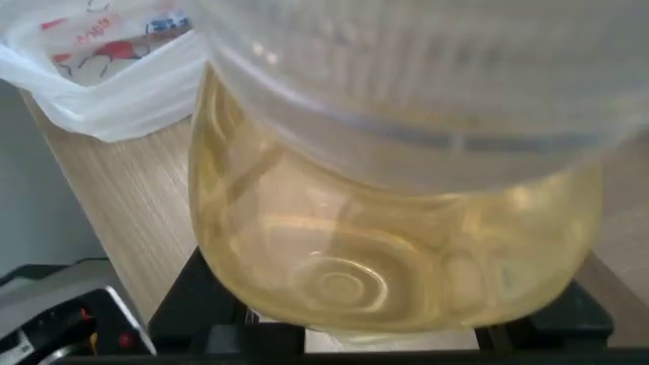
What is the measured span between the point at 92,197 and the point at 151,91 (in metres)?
0.132

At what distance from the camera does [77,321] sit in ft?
2.632

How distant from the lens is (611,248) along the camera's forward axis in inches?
16.93

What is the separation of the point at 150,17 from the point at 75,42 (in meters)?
0.095

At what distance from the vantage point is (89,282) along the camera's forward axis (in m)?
0.893

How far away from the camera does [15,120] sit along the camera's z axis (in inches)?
44.41

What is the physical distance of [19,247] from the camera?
955 mm

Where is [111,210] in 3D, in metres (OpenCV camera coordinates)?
(-0.231, 0.032, 0.359)

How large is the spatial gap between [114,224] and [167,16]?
0.290 meters

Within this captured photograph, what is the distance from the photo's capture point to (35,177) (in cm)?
106.0

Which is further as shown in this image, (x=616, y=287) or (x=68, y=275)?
(x=68, y=275)

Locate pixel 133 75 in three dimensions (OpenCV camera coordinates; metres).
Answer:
(-0.192, -0.107, 0.334)

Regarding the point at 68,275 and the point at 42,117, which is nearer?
the point at 42,117

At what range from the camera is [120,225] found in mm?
355

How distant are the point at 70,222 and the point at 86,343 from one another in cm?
40.9

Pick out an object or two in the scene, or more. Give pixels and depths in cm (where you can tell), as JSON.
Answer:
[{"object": "bottle", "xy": [385, 252]}, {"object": "bag", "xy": [91, 61], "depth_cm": 43.1}]

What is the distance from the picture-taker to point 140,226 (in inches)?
14.19

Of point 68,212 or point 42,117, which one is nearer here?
point 42,117
